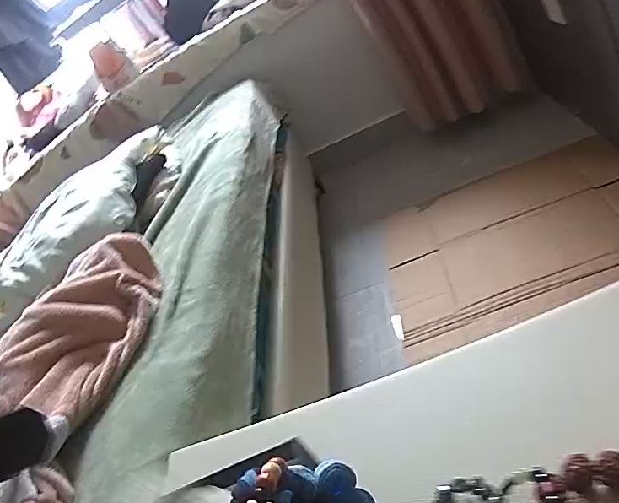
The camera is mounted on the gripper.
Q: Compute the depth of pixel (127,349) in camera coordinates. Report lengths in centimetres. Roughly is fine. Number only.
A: 58
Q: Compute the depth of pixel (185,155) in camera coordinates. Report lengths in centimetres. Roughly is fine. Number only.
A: 120
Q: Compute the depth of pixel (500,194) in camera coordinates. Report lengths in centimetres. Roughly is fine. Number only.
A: 127
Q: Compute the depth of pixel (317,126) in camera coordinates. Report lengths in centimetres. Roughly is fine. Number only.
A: 180
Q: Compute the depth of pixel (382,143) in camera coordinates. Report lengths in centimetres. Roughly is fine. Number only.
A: 180
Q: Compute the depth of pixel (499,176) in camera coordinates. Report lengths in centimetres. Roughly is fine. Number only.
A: 134
